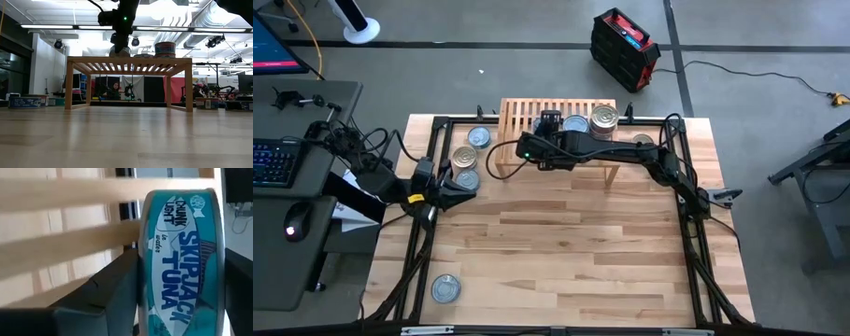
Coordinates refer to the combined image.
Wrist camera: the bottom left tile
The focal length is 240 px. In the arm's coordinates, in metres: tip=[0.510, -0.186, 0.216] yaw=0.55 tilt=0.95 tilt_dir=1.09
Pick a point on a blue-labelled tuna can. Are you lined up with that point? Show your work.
Blue-labelled tuna can: pixel (181, 277)
Spot straight below the gripper: (109, 252)
Error right in the picture ≈ -0.013 m (measured parallel to the ground, though from here the point appears right of the landing spot)
Error up in the picture ≈ -0.006 m
Picture right, in the arm's axes = (cos(yaw), sin(yaw)) = (cos(0.55), sin(0.55)) = (0.853, 0.523)
Picture up, in the arm's axes = (-sin(yaw), cos(yaw)) = (-0.523, 0.853)
Move = error right · picture right + error up · picture up = -0.013 · (0.853, 0.523) + (-0.006) · (-0.523, 0.853) = (-0.008, -0.012) m
Goal = tip + move = (0.510, -0.186) + (-0.008, -0.012) = (0.502, -0.198) m
Length of the move = √((-0.008)² + (-0.012)²) = 0.014 m
Lined up (within 0.02 m)? 0.014 < 0.02, so yes
